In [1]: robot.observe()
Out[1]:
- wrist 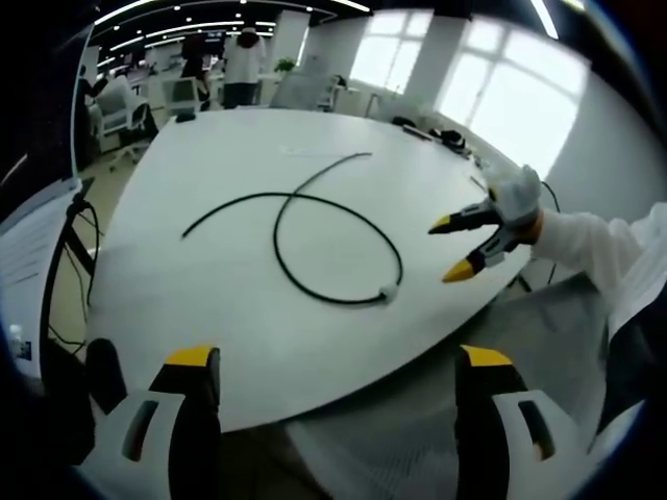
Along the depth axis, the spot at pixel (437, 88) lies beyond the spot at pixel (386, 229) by 162.8 cm.
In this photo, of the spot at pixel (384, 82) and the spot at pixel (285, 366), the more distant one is the spot at pixel (384, 82).
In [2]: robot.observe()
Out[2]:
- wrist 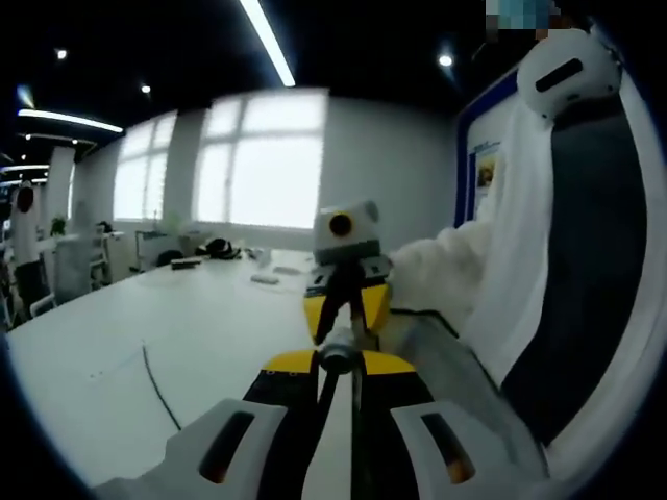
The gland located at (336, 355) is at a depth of 10.7 cm.
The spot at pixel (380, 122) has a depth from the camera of 218.8 cm.
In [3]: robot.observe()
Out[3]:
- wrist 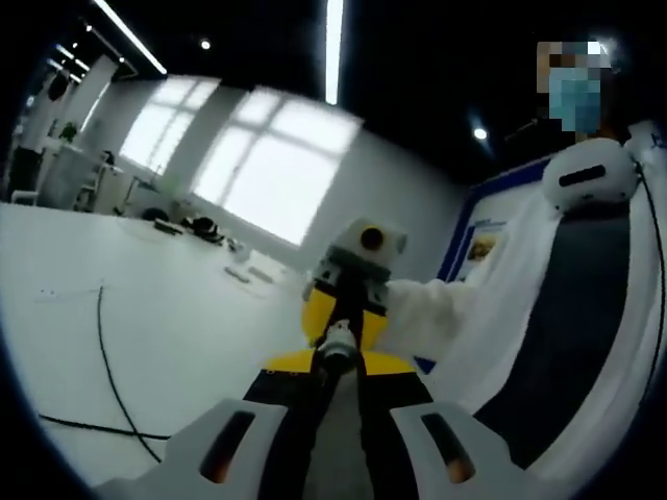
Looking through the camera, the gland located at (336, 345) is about 10.8 cm away.
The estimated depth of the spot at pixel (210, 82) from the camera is 221.5 cm.
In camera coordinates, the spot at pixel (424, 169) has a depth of 243.1 cm.
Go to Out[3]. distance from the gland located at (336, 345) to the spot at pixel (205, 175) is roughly 295.1 cm
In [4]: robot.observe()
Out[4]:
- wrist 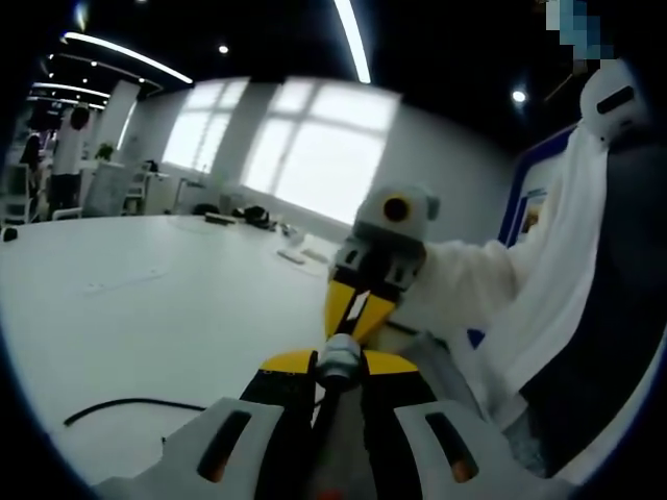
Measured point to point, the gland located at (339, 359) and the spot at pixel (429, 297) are 25.2 cm apart.
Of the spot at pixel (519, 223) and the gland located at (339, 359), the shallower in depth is the gland located at (339, 359).
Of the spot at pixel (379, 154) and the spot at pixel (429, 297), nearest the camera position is the spot at pixel (429, 297).
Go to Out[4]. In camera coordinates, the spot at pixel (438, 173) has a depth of 213.6 cm.
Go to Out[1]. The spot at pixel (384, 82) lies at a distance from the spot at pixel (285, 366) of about 391.2 cm.
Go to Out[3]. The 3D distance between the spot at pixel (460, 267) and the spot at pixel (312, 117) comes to 241.8 cm.
